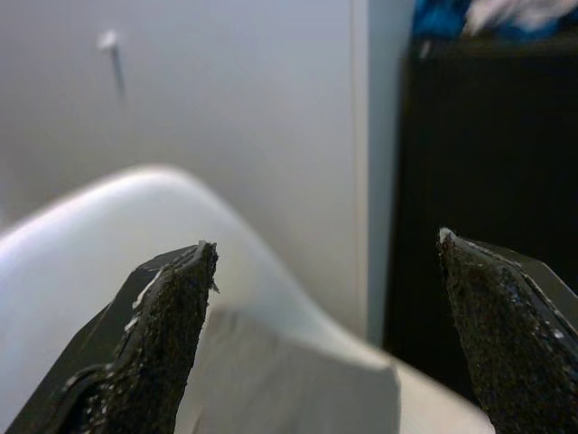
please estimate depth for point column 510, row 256 8.0 cm
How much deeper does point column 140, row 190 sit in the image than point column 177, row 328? 31.2 cm
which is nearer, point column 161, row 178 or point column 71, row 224 point column 71, row 224
